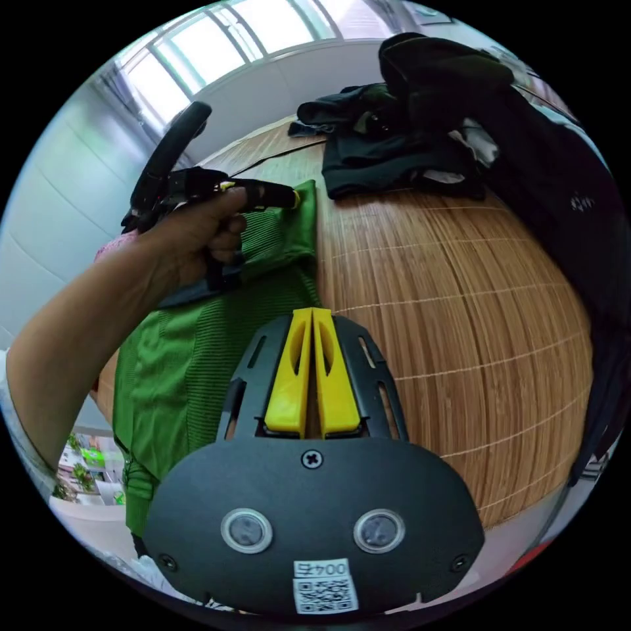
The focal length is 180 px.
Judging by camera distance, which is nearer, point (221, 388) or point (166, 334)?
point (221, 388)

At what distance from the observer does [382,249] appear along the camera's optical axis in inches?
8.09

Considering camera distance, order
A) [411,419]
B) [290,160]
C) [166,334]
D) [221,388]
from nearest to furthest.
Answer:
[411,419] < [221,388] < [166,334] < [290,160]

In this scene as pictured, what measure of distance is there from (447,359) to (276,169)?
540 mm

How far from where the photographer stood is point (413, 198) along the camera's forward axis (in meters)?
0.222

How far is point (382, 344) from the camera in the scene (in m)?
0.168

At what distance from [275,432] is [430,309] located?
17.5cm

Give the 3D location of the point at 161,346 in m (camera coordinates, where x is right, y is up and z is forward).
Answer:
(-0.285, -0.046, 0.261)

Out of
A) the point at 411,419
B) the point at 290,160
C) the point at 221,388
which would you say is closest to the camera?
the point at 411,419

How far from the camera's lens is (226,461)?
4.2 centimetres

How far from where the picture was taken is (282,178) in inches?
13.58

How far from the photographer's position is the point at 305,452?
4.7 cm

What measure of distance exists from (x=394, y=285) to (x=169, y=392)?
0.348 m

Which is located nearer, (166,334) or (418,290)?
(418,290)

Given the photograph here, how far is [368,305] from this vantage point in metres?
0.186

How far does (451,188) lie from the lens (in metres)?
0.196

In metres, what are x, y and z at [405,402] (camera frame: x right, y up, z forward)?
(0.078, -0.072, 0.142)

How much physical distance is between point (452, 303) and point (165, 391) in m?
0.409

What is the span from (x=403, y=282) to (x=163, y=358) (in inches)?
14.99

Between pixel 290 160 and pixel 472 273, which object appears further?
pixel 290 160

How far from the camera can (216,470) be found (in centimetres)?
3.9

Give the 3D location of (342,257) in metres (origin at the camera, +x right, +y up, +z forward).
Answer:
(0.031, 0.079, 0.218)

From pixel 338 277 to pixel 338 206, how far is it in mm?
136
